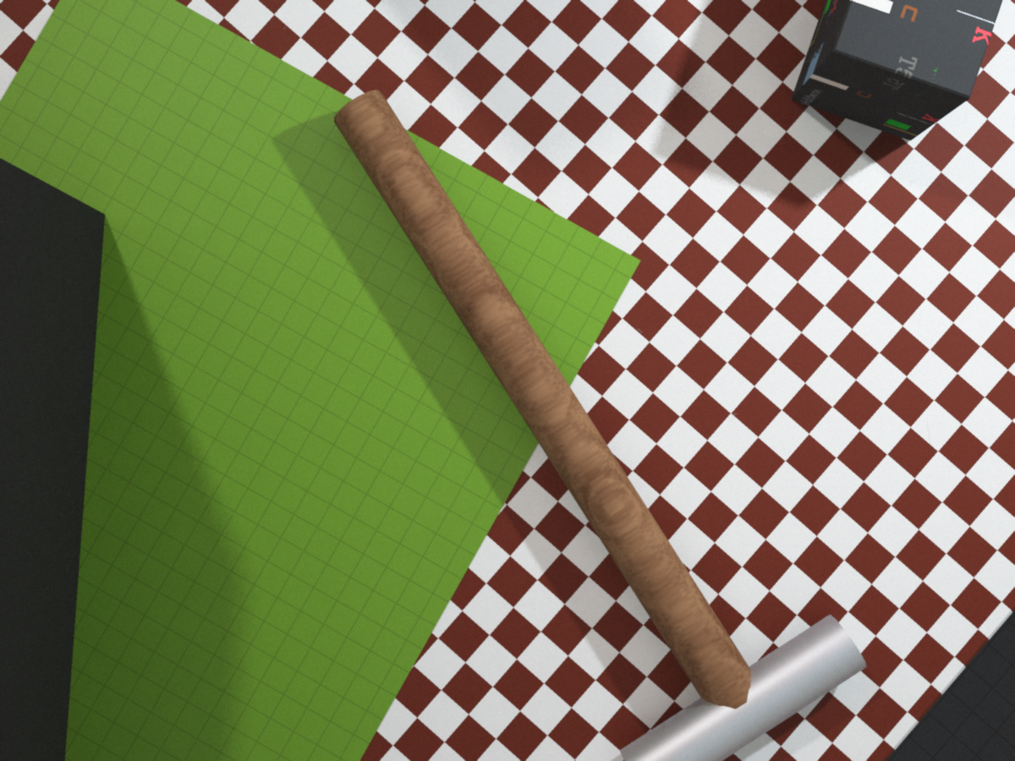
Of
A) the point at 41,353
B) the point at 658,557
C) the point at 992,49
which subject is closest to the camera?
the point at 41,353

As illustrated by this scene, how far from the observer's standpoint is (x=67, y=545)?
0.51 meters

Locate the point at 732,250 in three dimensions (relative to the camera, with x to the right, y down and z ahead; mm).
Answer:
(103, -59, 528)

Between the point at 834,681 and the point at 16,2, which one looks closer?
the point at 834,681

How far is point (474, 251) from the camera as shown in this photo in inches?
19.87

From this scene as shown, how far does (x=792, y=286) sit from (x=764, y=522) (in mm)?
108

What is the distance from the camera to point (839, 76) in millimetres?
485

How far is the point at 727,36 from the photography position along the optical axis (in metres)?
0.53

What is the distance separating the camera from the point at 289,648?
0.52 m

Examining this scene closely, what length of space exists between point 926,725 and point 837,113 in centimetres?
105.9

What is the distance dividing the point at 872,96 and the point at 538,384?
0.19m

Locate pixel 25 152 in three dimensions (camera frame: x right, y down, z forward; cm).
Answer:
(-22.0, -10.4, 52.9)

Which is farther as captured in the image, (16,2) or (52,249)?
(16,2)

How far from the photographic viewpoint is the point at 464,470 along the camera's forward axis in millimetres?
523

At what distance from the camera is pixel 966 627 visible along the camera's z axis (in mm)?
520

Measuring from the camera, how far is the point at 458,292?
50.3 centimetres

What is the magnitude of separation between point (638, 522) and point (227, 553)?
185mm

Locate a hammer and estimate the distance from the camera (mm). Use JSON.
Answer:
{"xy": [597, 474], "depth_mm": 497}
